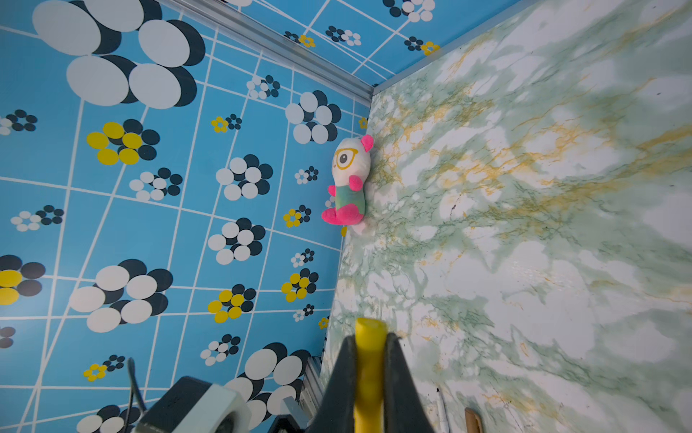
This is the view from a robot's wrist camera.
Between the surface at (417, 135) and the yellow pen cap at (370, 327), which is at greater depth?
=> The surface at (417, 135)
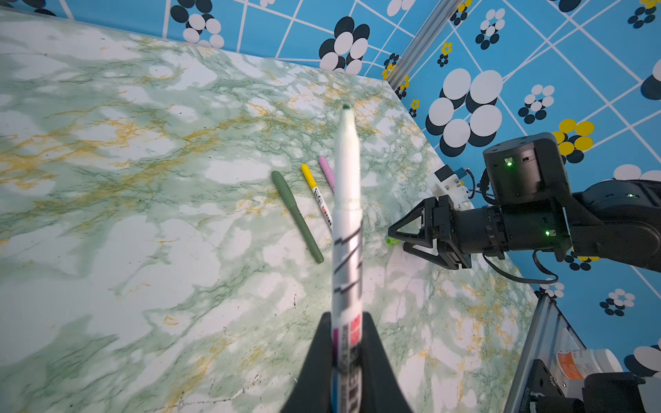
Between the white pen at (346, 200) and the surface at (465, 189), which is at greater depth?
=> The surface at (465, 189)
